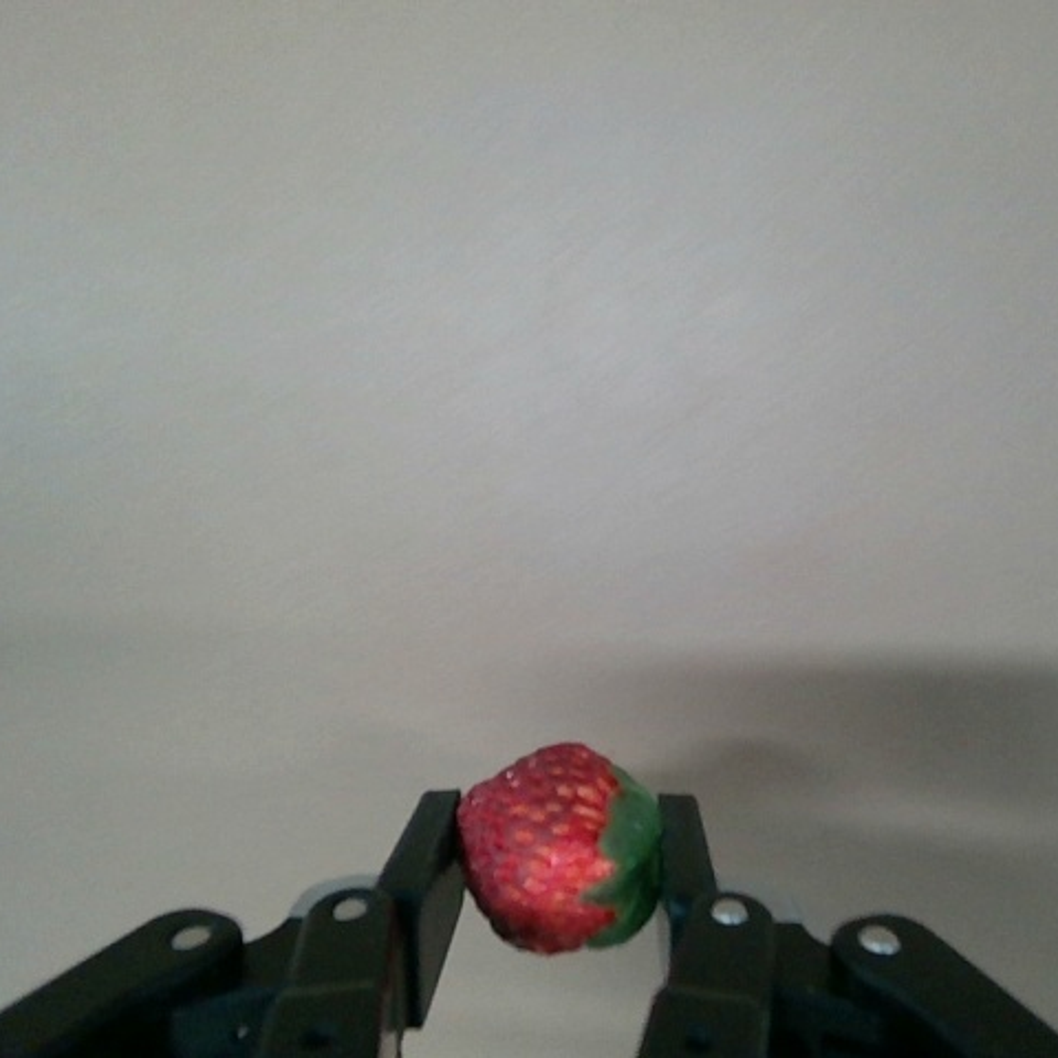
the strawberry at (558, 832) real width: 3 cm
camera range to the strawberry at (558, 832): 12 cm
